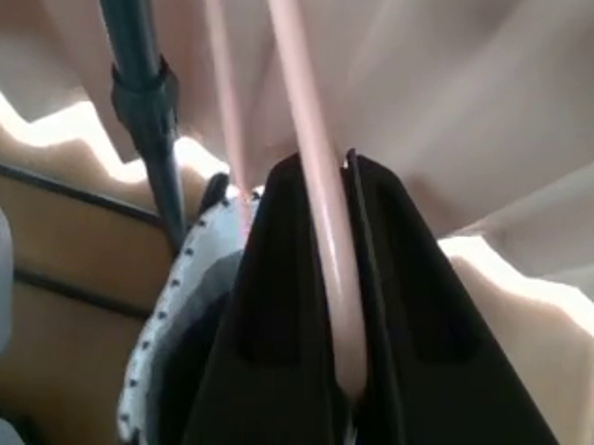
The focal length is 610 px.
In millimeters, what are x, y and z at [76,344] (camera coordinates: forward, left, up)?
(1044, 373, -208)

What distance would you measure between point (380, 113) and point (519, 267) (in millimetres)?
555

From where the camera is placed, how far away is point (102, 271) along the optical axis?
1061 mm

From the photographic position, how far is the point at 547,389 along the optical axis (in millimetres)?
1145

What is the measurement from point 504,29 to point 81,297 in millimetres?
820

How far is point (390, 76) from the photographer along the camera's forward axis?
0.633m

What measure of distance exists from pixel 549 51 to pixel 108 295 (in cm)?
80.8

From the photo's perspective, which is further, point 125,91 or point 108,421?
point 108,421

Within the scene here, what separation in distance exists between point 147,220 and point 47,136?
233 millimetres

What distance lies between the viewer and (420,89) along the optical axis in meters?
0.644

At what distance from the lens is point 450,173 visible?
2.729 ft

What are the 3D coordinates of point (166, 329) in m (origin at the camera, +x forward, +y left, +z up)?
(0.625, 0.131, -0.109)

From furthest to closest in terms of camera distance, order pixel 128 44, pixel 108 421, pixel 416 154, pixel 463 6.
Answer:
pixel 108 421 > pixel 416 154 > pixel 463 6 > pixel 128 44

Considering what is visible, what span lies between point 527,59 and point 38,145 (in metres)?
0.849

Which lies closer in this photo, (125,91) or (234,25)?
(125,91)

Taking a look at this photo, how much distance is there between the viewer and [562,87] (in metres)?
0.567

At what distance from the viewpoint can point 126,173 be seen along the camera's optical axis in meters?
1.085

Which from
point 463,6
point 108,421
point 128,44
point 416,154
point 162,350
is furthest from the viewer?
point 108,421

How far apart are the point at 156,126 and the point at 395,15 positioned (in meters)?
0.299

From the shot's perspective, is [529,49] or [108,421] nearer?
[529,49]

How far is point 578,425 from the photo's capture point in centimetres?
113.8

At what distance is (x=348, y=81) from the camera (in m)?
0.666

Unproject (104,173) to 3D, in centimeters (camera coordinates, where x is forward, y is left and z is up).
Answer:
(108.1, 33.9, 8.6)
